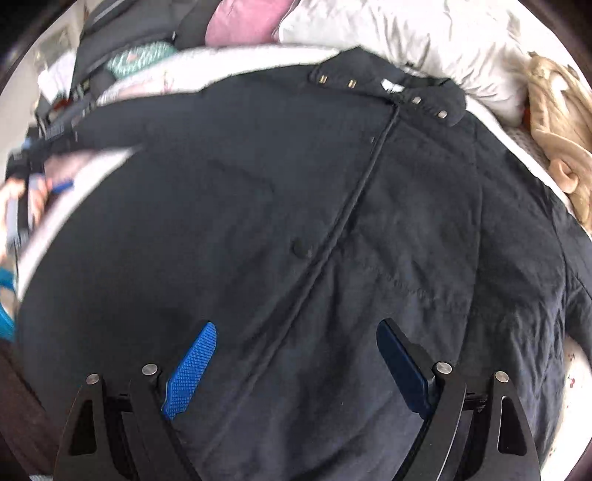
Q: How far from the camera would you say the surface at <151, 371> is? (Unit: millimetres)
A: 63 millimeters.
Q: Check whether the camera can see a coat. (yes/no)
A: Yes.
